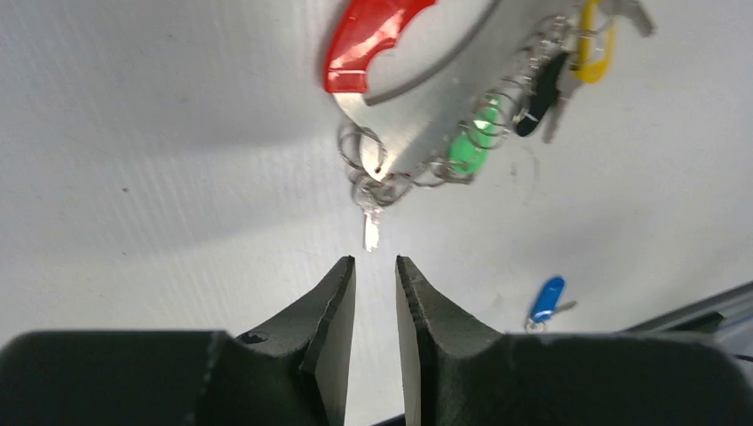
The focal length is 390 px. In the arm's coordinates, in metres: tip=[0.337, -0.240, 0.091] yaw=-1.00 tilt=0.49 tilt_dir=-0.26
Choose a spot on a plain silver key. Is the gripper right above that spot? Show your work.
Plain silver key: pixel (364, 200)
Spot straight below the gripper: (331, 187)
Offset right in the image ~ 0.018 m
Offset up in the image ~ -0.011 m
Image right, in the arm's axes = (cos(yaw), sin(yaw)) = (cos(-1.00), sin(-1.00)) = (0.540, -0.841)
Image up, in the arm's axes = (-sin(yaw), cos(yaw)) = (0.841, 0.540)
Move = offset right * image right + offset up * image up = 0.018 * (0.540, -0.841) + (-0.011) * (0.841, 0.540) = (0.000, -0.021) m
Goal = tip + move = (0.337, -0.240) + (0.000, -0.021) = (0.337, -0.261) m
Length of the move = sqrt(0.000**2 + (-0.021)**2) = 0.021 m
Lined up (within 0.02 m)? 0.021 >= 0.02, so no
